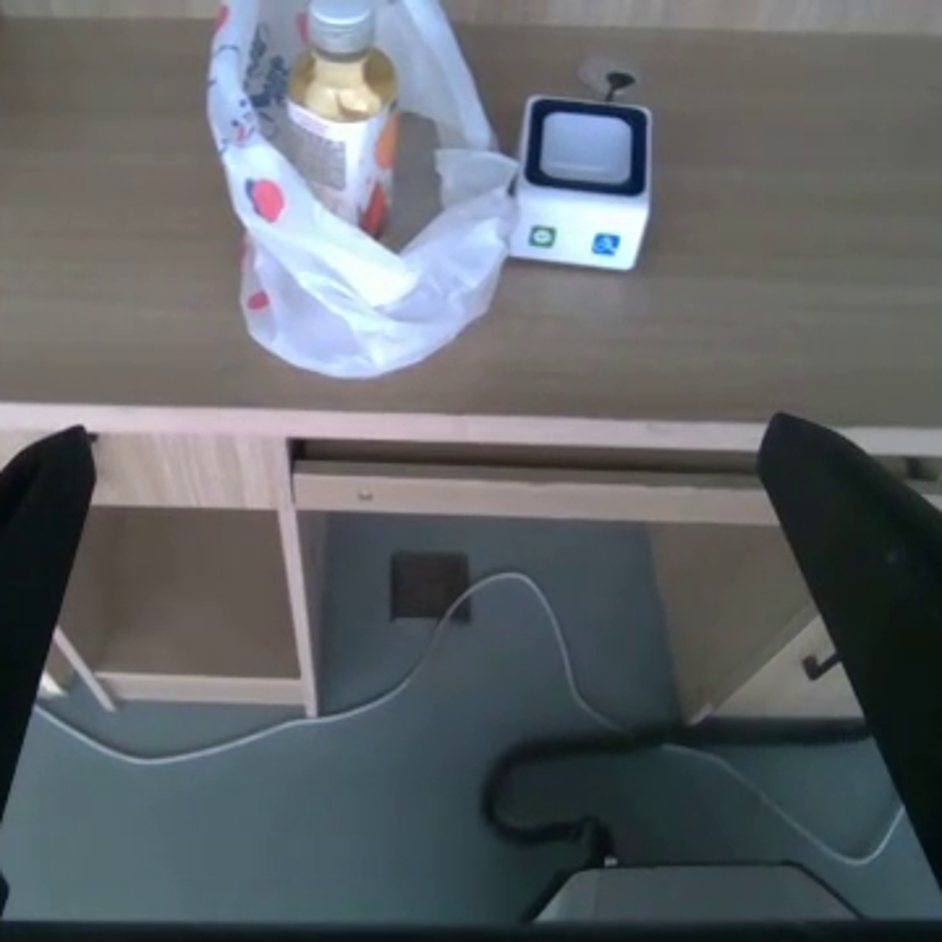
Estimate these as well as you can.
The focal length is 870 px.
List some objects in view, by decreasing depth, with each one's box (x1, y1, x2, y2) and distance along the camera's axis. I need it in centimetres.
- brown floor socket: [390, 552, 471, 623]; 127.7 cm
- white electronic device: [510, 97, 652, 270]; 59.7 cm
- bottle: [288, 0, 398, 238]; 51.8 cm
- white plastic bag: [207, 0, 518, 377]; 51.8 cm

